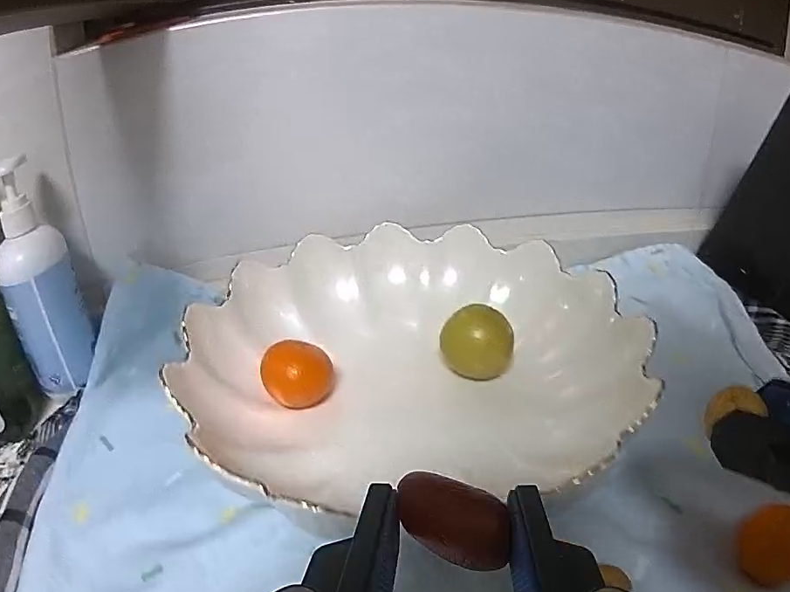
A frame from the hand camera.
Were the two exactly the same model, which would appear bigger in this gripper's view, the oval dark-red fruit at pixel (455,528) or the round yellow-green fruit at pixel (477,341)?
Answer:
the oval dark-red fruit
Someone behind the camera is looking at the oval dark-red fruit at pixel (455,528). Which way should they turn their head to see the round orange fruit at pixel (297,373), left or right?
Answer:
left
